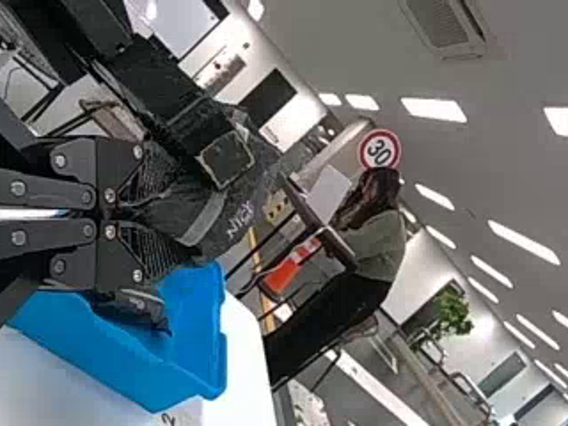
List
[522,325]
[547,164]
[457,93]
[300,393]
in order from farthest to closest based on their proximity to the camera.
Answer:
[522,325], [457,93], [547,164], [300,393]

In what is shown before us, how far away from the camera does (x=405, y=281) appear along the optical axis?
22.277 feet

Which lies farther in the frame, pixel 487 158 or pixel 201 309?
pixel 487 158

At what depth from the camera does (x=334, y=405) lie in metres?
3.005

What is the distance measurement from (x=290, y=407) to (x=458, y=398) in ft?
16.950

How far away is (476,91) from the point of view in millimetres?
3395

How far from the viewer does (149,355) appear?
1.204ft

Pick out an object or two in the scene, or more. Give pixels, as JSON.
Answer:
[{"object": "package", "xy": [226, 208]}]

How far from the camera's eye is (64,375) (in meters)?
0.367

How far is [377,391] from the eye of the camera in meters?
4.172

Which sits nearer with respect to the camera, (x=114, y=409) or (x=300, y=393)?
(x=114, y=409)

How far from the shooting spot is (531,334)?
648.2cm

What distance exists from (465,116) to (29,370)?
4.188 metres

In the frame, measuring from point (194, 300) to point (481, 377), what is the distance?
7.406m

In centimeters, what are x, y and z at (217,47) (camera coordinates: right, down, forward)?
(-105.3, -265.9, 619.6)

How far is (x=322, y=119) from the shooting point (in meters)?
7.020

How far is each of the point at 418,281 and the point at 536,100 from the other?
4.489 m

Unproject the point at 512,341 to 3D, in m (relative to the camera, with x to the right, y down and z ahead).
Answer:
(4.035, 2.276, 6.555)
